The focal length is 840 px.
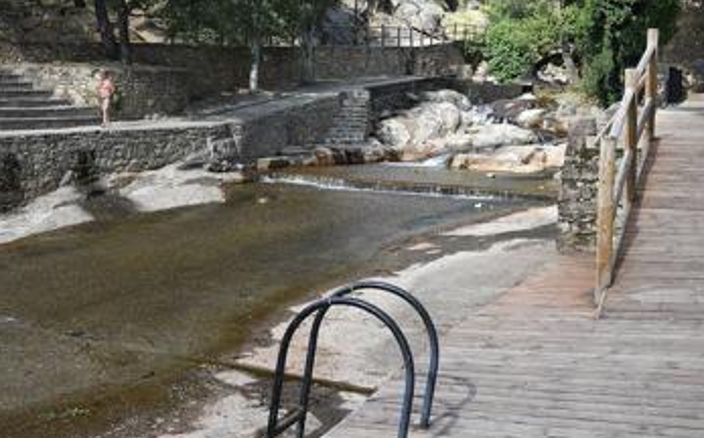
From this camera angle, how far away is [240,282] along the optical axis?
11.9 metres

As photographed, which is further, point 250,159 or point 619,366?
point 250,159

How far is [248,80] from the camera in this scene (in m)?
33.3

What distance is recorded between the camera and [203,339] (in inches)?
370

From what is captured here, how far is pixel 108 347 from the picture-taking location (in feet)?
29.9

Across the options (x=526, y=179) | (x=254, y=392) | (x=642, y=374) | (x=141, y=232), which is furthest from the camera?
(x=526, y=179)

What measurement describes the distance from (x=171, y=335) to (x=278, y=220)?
23.3ft

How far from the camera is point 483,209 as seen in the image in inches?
702

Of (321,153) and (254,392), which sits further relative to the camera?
(321,153)

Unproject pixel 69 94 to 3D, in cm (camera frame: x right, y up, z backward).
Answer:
(-754, 333, -2219)

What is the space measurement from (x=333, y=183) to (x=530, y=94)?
56.6ft

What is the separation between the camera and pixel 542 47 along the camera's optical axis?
122 ft

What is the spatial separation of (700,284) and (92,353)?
19.5 ft

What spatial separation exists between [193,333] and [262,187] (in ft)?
35.9

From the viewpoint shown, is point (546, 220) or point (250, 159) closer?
point (546, 220)

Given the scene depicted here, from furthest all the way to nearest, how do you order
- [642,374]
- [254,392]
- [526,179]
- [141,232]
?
[526,179] > [141,232] > [254,392] > [642,374]

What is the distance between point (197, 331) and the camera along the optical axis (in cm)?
968

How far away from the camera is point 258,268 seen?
41.7 ft

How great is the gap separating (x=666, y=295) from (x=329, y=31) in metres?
39.1

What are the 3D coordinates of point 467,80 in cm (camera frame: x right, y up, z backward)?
(582, 701, -4229)

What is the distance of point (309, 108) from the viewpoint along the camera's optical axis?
28322 millimetres

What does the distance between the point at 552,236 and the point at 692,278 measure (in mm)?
6860

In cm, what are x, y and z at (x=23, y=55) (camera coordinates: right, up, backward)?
(-974, 483, -2446)
